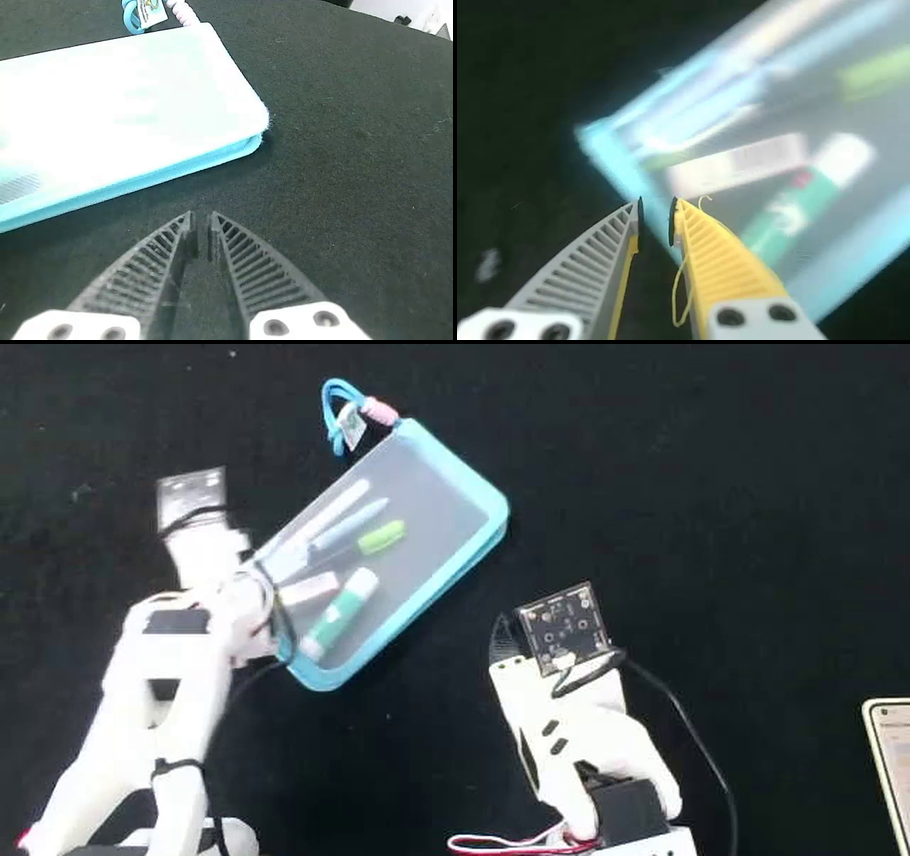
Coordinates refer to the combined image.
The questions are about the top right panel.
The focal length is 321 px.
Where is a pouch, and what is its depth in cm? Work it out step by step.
Location: (776, 127)
Edge pixels: (720, 36), (880, 269)
Span in pixels = √((880 - 720)² + (269 - 36)²) = 283 px
Real span ≈ 13.9 cm
Depth = focal length · real span / span in pixels = 321 · 13.9 / 283 = 15.8 cm
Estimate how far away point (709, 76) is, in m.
0.155
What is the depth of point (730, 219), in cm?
15.5
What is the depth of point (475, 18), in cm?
14.2
